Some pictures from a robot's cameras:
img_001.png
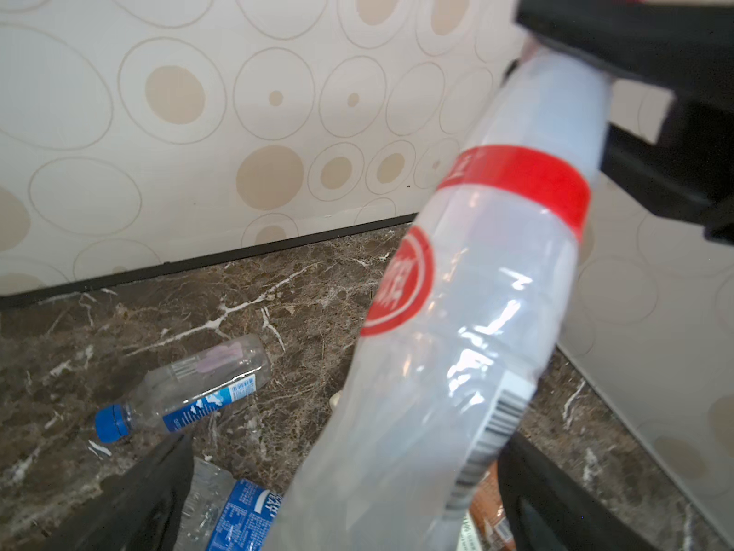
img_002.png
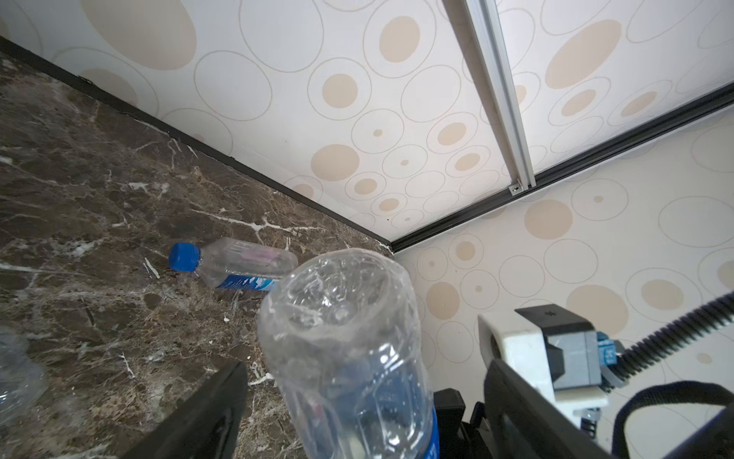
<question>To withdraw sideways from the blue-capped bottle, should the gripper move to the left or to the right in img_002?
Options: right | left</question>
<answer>right</answer>
